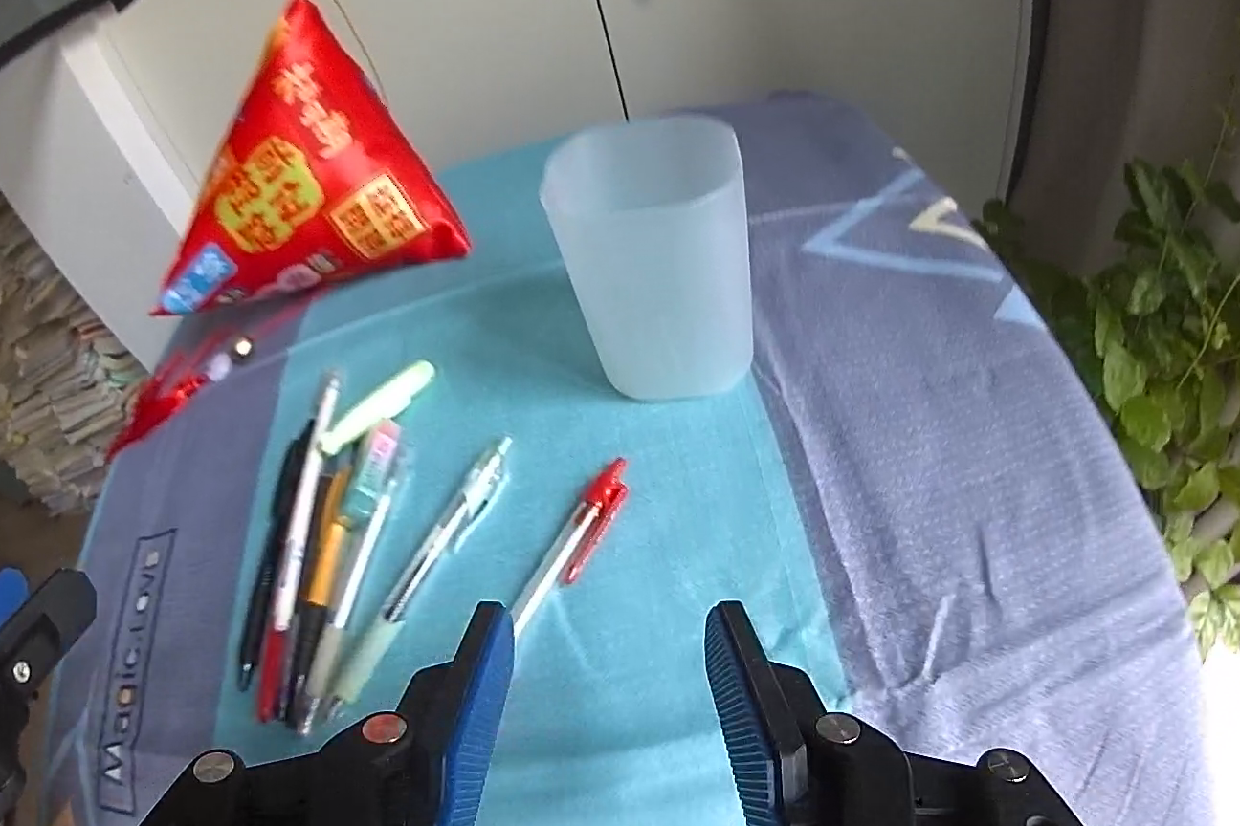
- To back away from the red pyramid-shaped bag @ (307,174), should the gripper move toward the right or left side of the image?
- right
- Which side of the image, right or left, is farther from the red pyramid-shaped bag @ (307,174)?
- right
